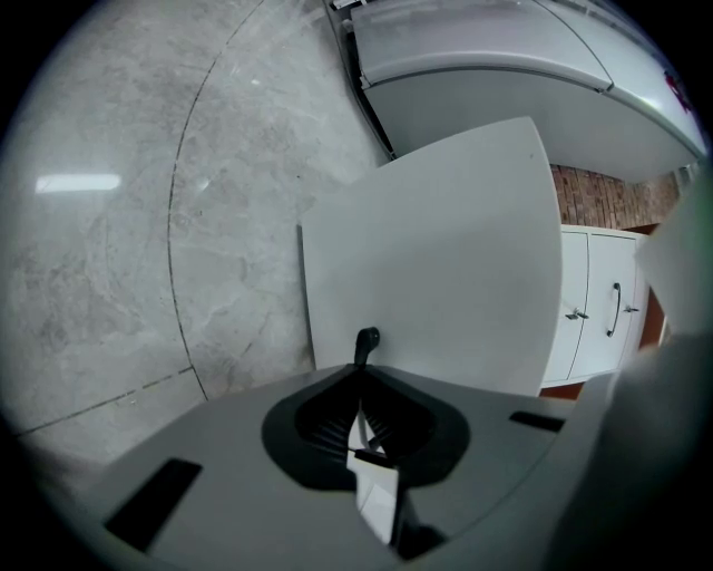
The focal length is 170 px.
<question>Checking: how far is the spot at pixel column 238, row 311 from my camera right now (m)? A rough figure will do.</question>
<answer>0.11</answer>
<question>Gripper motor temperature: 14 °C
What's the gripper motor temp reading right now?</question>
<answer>14 °C</answer>
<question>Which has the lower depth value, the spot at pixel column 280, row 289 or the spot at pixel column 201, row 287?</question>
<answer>spot at pixel column 201, row 287</answer>
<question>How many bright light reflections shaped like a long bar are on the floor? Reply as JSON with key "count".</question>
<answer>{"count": 1}</answer>
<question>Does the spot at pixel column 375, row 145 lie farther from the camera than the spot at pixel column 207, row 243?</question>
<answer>Yes</answer>
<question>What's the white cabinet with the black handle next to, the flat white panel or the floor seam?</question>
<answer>the flat white panel</answer>
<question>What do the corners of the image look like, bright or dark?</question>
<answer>dark, fisheye vignetting</answer>
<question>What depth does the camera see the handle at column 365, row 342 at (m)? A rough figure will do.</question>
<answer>0.11</answer>
